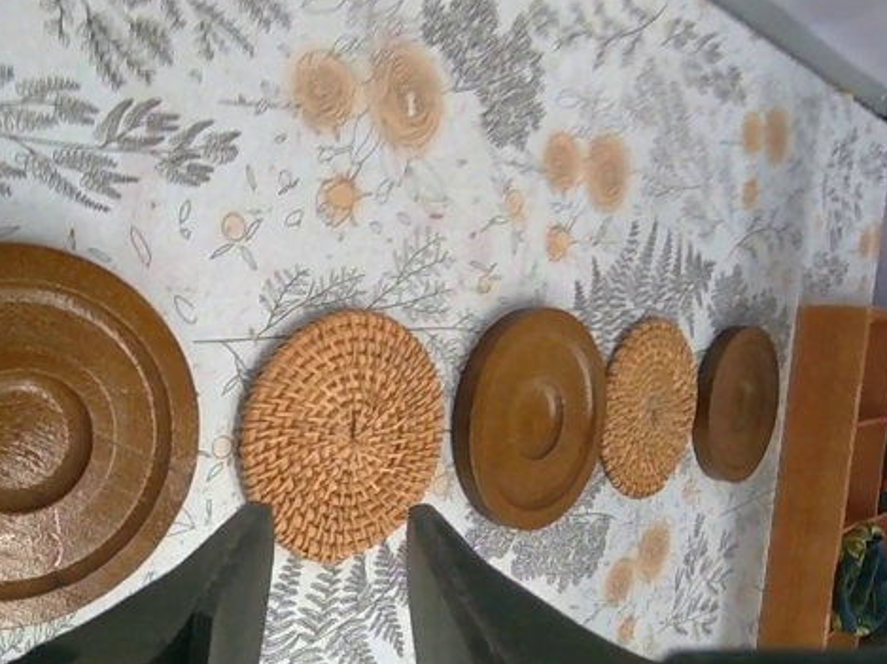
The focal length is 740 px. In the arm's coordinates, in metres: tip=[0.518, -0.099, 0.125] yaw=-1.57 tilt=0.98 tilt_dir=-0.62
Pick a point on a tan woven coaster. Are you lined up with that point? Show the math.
Tan woven coaster: at (649, 375)
Where the gripper would land if lowered straight down: (122, 452)
Error right in the picture: about 0.318 m
Error up in the picture: about 0.010 m
Picture right, in the arm's axes = (cos(yaw), sin(yaw)) = (cos(-1.57), sin(-1.57)) = (0.001, -1.000)
Picture up, in the arm's axes = (-sin(yaw), cos(yaw)) = (1.000, 0.001)
Move = error right * picture right + error up * picture up = 0.318 * (0.001, -1.000) + 0.010 * (1.000, 0.001) = (0.010, -0.318) m
New position = tip + move = (0.518, -0.099) + (0.010, -0.318) = (0.528, -0.417) m
Length of the move = sqrt(0.010^2 + (-0.318)^2) = 0.318 m
Lined up (within 0.02 m)? 0.318 >= 0.02, so no
